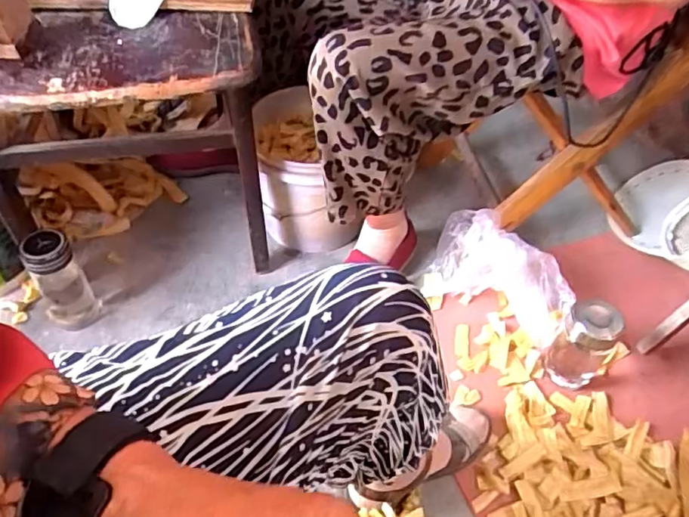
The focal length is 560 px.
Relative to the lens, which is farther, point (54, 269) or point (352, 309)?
point (54, 269)

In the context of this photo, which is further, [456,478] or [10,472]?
[456,478]

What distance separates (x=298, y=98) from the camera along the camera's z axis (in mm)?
1023

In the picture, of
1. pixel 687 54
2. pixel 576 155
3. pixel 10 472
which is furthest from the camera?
pixel 576 155

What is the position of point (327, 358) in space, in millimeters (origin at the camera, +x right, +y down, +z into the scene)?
(-11, 67, 376)

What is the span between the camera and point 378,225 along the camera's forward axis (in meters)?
0.956

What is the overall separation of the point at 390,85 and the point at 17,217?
0.601 m

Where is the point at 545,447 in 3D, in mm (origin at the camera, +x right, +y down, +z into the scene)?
(290, 273, 809)

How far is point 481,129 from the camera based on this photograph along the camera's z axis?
1.389 meters

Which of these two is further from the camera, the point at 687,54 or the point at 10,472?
the point at 687,54

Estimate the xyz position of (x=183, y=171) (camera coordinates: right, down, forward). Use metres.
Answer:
(-0.329, -0.177, 1.145)

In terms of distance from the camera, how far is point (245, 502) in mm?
222

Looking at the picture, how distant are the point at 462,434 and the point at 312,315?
0.473 m

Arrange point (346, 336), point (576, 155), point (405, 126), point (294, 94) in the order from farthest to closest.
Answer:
point (294, 94) → point (576, 155) → point (405, 126) → point (346, 336)

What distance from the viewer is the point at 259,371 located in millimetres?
375

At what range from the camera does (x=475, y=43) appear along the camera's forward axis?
67.1 cm

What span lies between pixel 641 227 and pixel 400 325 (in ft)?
3.128

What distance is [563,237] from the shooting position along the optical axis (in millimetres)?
1153

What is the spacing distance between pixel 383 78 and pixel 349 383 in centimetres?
39.9

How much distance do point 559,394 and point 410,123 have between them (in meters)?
0.478

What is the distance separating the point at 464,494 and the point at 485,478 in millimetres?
36

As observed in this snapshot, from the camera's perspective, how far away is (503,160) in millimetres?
1286

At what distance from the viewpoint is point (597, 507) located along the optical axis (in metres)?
0.757
